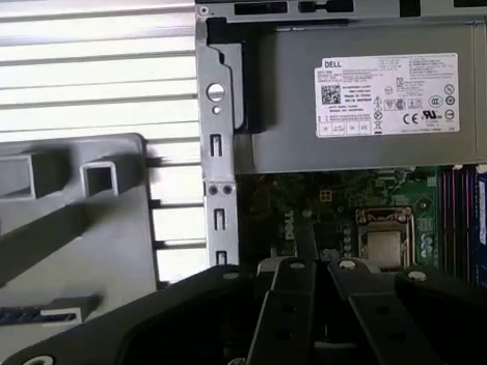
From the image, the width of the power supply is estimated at 8 cm.
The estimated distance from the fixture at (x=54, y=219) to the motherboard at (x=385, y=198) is 28 cm.
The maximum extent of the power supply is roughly 12 cm.
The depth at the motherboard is 37 cm.
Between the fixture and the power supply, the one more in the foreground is the power supply.
